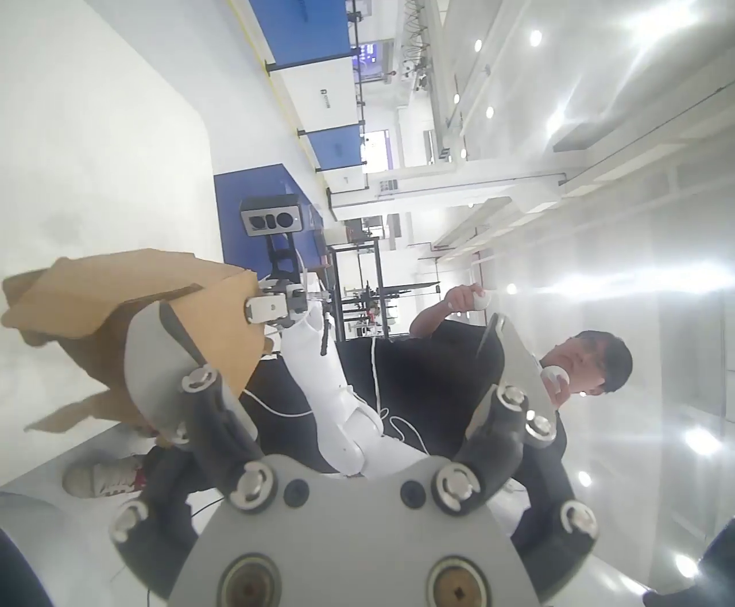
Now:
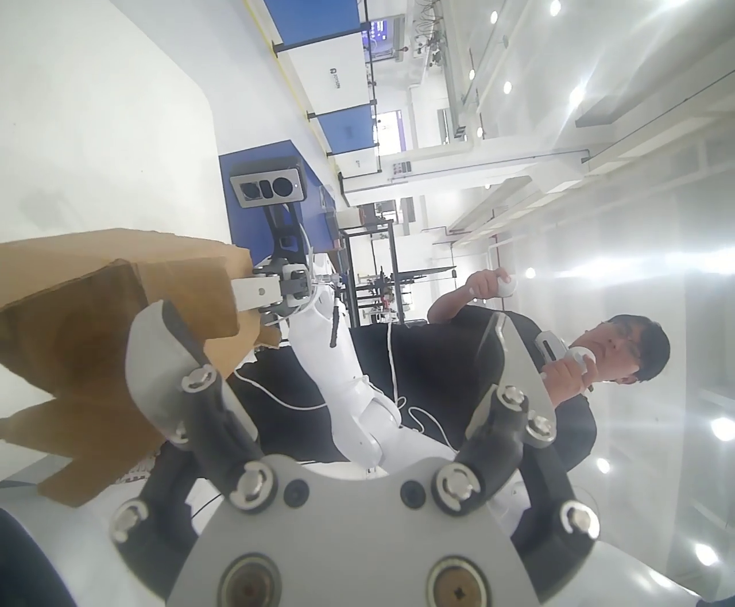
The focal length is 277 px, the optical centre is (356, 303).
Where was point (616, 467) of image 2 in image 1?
[597, 480]
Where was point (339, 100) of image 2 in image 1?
[328, 119]
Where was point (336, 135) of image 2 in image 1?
[325, 153]
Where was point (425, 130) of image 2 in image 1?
[412, 149]
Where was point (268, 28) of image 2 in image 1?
[261, 48]
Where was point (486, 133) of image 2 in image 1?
[469, 154]
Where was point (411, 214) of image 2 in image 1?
[397, 229]
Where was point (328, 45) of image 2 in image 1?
[320, 66]
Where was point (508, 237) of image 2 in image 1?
[490, 254]
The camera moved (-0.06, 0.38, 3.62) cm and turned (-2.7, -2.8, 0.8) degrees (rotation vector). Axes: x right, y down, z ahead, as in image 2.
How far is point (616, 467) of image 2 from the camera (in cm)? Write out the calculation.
Same point in image 1: (597, 480)
Lens distortion: too large to triangulate
Estimated depth ≈ 409.5 cm
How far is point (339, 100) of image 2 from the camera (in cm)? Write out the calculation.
Same point in image 1: (328, 119)
Lens distortion: small
Without the rotation = (328, 119) rotated by (2.7, 2.8, -0.8) degrees = (338, 101)
Disparity in x = 338 - 339 = -1 px, too small to triangulate
Estimated depth ≈ 402.1 cm
